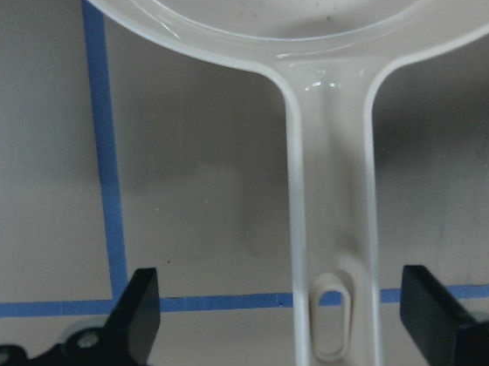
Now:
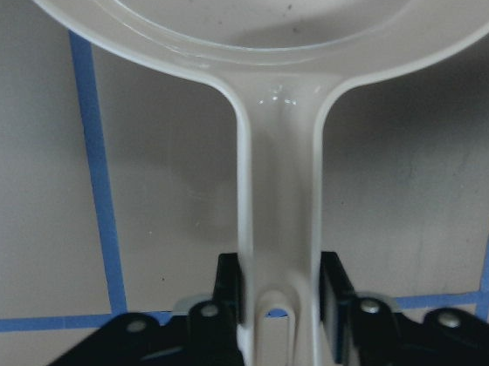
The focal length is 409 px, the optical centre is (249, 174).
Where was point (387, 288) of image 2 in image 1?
hidden
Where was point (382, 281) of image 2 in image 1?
[401, 268]
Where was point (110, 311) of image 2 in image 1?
[111, 297]
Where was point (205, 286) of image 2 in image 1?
[214, 269]
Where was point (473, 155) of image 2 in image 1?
out of view
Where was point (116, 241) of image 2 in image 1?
[120, 219]
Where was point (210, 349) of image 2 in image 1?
on the gripper
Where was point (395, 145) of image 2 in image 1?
[415, 120]
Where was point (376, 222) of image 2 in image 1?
[395, 203]
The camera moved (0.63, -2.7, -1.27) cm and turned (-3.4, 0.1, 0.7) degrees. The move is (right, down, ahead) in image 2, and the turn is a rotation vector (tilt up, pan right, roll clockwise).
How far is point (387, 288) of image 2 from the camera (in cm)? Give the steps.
Match in image 1: hidden, so can't triangulate
Depth by eye ≈ 26.3 cm
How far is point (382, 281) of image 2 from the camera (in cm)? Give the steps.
Match in image 1: (401, 268)
Lens distortion: small
With the camera's turn undone = (401, 268) rotated by (3.4, -0.1, -0.7) degrees = (399, 241)
Shift in y = 241 − 281 = -40 px
Pixels from centre = 241 − 174 = 67 px
Depth = (focal length × move down − pixels from centre × move ahead) / shift = (409 × (-2.7) − 67 × (-1.27)) / (-40) = (-1104.3 − (-85.09)) / (-40) = -1019.21 / (-40) = 25.5 cm
